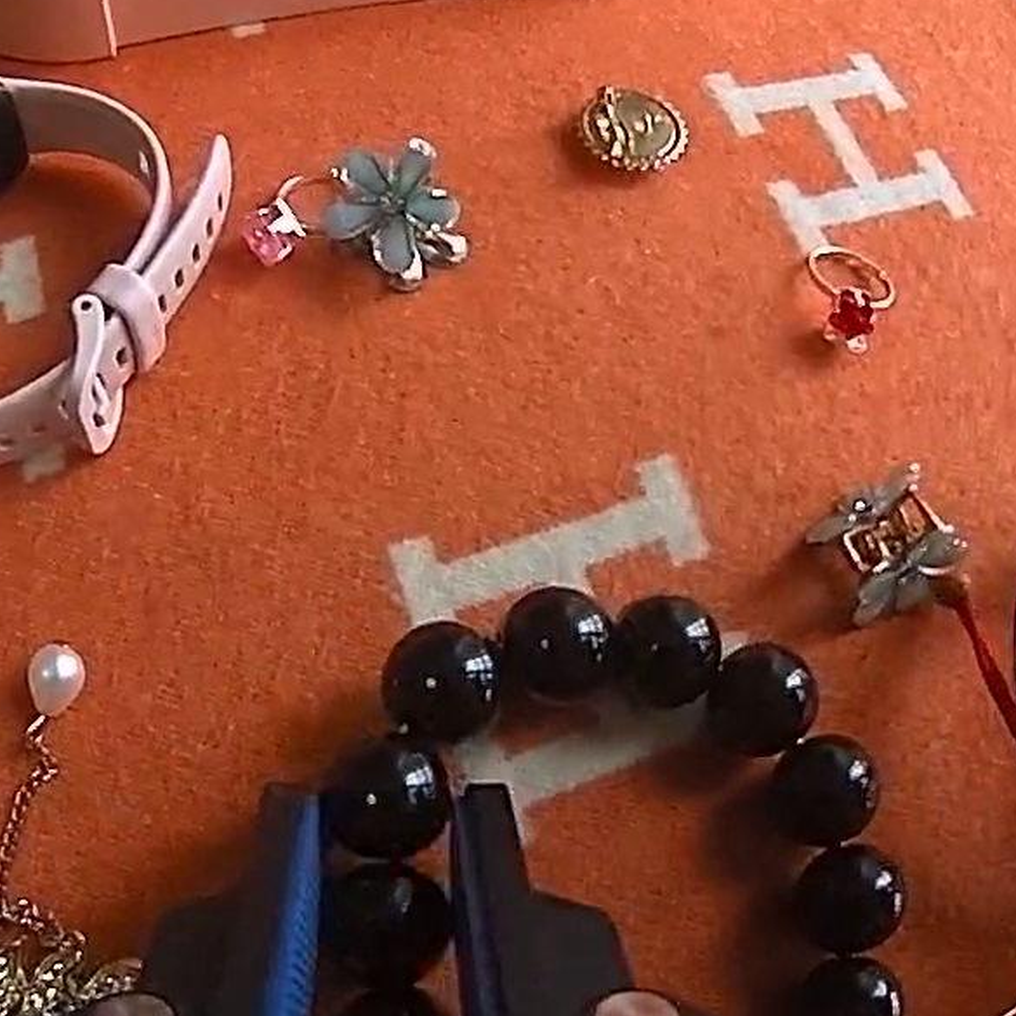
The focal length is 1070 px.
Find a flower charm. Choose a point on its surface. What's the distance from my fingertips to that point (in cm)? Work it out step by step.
Where the fingertips would meet: at (389, 799), depth ≈ 13.1 cm
Flower charm: at (393, 204), depth ≈ 15.8 cm
Ahead = object depth - fingertip depth = 15.8 - 13.1 = 2.7 cm
Right of the fingertips ≈ 0.1 cm
Down from the fingertips ≈ -8.3 cm
Total distance = √(ahead² + right² + down²) = √(2.7² + 0.1² + (-8.3)²) = 8.7 cm
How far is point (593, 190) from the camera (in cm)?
17.8
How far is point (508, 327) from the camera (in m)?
0.166
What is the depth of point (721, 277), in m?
0.172
